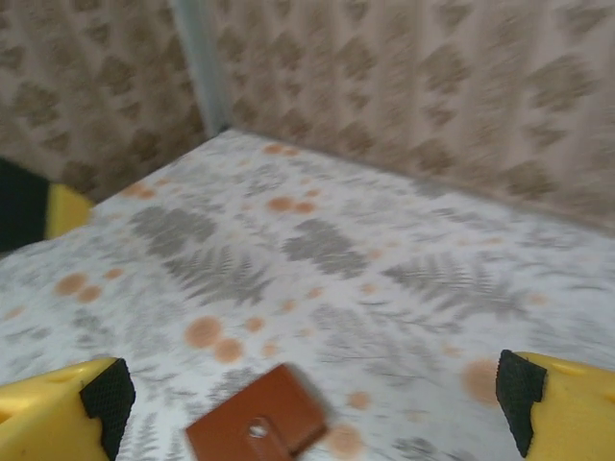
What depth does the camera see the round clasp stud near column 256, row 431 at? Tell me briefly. Somewhere near 30.7 centimeters.
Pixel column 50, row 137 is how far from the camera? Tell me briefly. 61.7 centimeters.
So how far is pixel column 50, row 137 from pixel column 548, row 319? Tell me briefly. 75.8 centimeters or so.
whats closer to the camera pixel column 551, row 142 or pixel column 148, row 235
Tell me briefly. That's pixel column 551, row 142.
